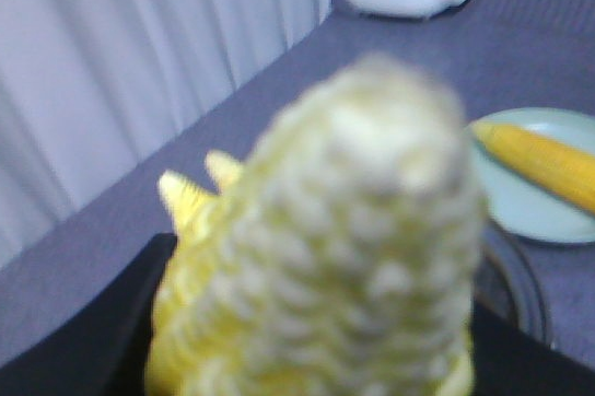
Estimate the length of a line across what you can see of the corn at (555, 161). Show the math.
Real size ≈ 5.0 cm
Edges: (545, 188), (563, 143)
Apparent size = √((563 − 545)² + (188 − 143)²) = 48 px
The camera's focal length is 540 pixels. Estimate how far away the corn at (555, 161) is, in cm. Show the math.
Distance = focal length × real size ÷ apparent size = 540 × 5.0 ÷ 48 = 56.2 cm
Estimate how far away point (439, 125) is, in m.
0.060
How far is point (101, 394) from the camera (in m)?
0.062
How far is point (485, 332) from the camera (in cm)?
7.7
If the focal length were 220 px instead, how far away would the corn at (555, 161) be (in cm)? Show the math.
Distance = focal length × real size ÷ apparent size = 220 × 5.0 ÷ 48 = 22.9 cm
